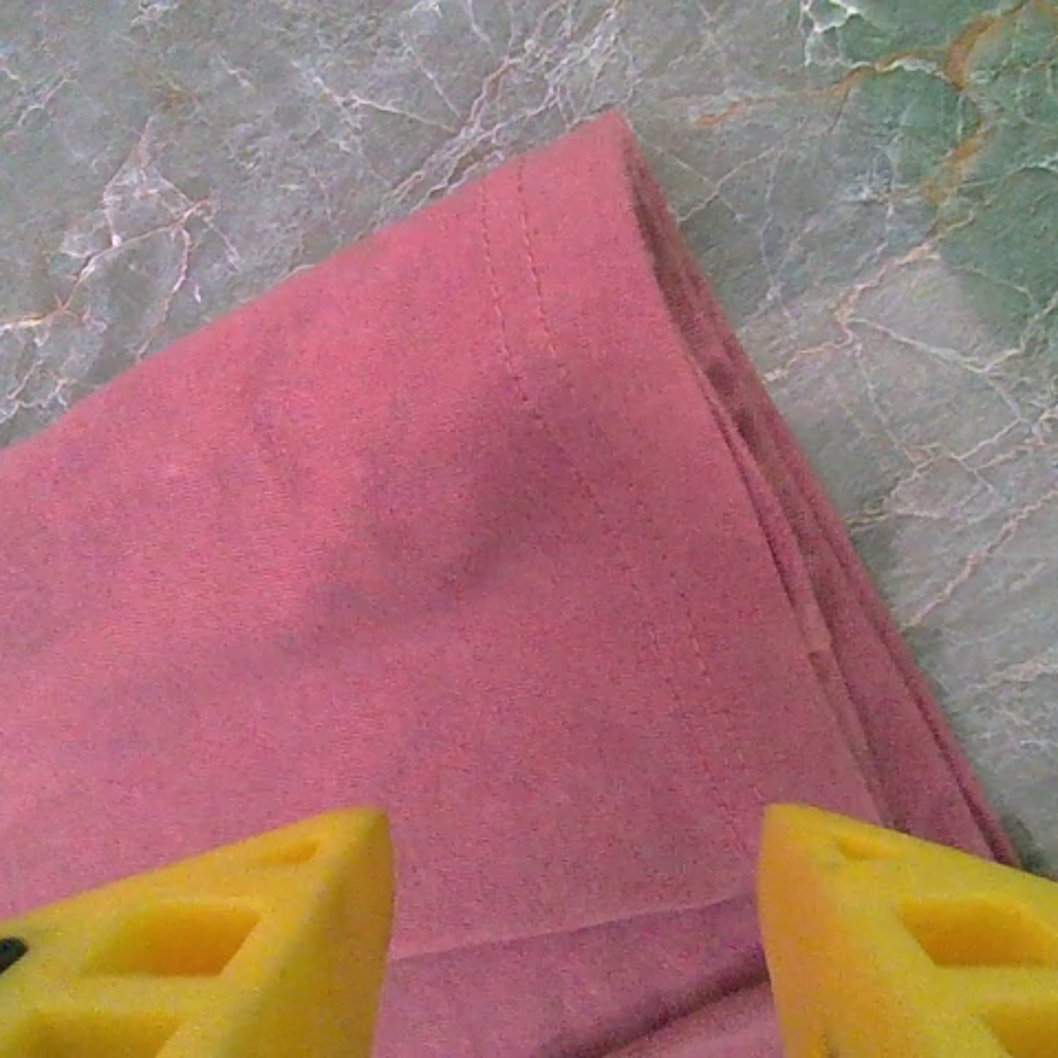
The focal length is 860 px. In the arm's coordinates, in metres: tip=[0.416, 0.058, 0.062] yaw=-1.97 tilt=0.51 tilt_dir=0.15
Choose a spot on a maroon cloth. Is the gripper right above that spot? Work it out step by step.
Maroon cloth: at (461, 541)
Spot straight below the gripper: (649, 744)
Offset right in the image: about -0.025 m
Offset up in the image: about 0.032 m
Image right, in the arm's axes = (cos(yaw), sin(yaw)) = (cos(-1.97), sin(-1.97)) = (-0.389, -0.921)
Image up, in the arm's axes = (-sin(yaw), cos(yaw)) = (0.921, -0.389)
Move = offset right * image right + offset up * image up = -0.025 * (-0.389, -0.921) + 0.032 * (0.921, -0.389) = (0.039, 0.011) m
New position = tip + move = (0.416, 0.058) + (0.039, 0.011) = (0.455, 0.069) m
Length of the move = sqrt(0.039^2 + 0.011^2) = 0.041 m
Lined up (within 0.02 m)? 0.041 >= 0.02, so no
